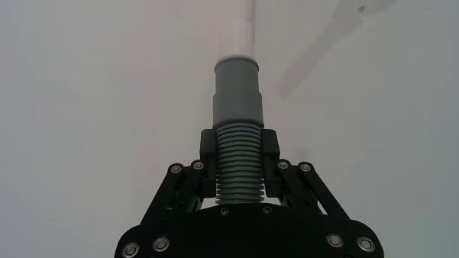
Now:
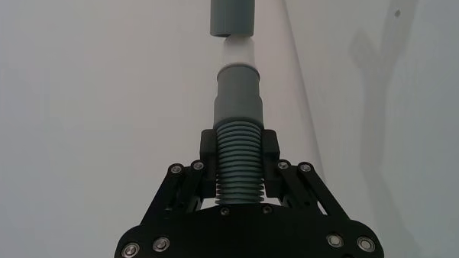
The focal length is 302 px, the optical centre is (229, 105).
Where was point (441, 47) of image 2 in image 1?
[393, 55]
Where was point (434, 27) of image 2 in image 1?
[394, 35]
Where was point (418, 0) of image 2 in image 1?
[389, 4]
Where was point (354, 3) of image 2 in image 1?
out of view
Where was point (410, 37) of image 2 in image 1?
[370, 36]
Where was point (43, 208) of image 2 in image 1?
out of view
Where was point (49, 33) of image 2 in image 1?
out of view
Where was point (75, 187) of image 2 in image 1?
out of view
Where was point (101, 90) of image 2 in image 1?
out of view
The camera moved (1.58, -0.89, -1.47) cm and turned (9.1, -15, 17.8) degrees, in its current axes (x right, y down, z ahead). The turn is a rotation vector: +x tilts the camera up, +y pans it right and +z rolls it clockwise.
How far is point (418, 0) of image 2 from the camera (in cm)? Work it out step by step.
In image 1: (389, 4)
Lens distortion: small
Without the rotation = (389, 4) rotated by (-9.1, 15, -17.8) degrees = (455, -20)
Parallax in x = 455 − 418 = 37 px
Pixels from centre = 455 − 229 = 226 px
Depth = (focal length × move right − pixels from centre × move ahead) ÷ parallax = (302 × 1.58 − 226 × (-1.47)) ÷ 37 = (477.16 − (-332.22)) ÷ 37 = 809.38 ÷ 37 = 21.9 cm
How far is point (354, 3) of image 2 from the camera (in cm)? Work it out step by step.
In image 1: out of view, so can't triangulate
Depth ≈ 28.5 cm
